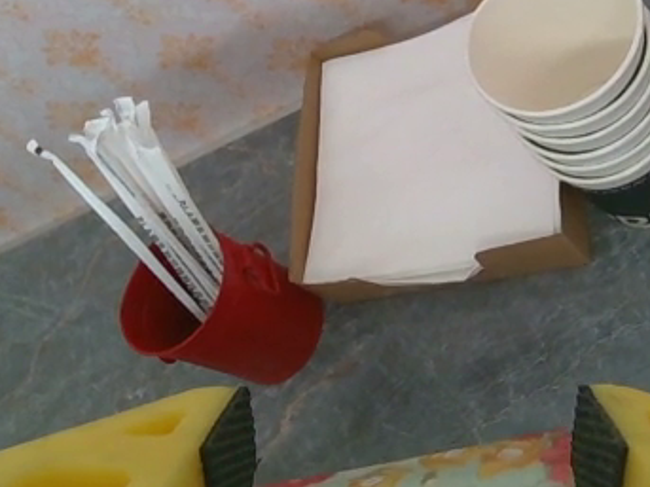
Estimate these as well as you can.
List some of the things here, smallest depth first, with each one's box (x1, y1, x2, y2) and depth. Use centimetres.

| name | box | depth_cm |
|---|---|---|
| wrapped white straw | [116, 99, 224, 277] | 46.1 |
| cardboard box | [288, 28, 591, 303] | 46.8 |
| red bucket | [119, 233, 324, 385] | 52.4 |
| white napkin stack | [305, 17, 561, 284] | 53.8 |

